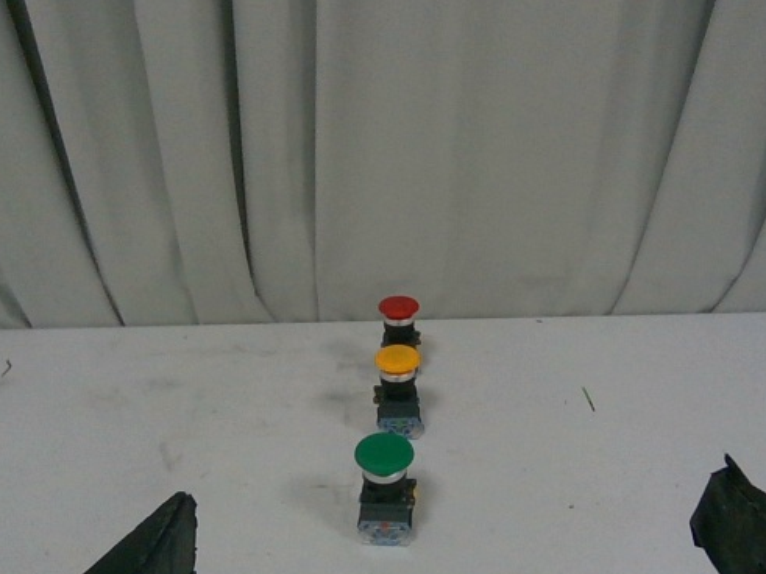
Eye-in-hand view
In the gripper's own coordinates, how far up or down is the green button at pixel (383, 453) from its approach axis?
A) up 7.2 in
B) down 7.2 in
B
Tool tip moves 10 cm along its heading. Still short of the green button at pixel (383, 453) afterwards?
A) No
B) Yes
B
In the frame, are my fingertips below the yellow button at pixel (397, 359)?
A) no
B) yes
B
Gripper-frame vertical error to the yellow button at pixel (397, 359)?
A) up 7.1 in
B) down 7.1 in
B
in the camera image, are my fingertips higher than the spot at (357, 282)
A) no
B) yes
A
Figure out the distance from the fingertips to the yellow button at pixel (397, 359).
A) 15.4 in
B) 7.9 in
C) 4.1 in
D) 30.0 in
A
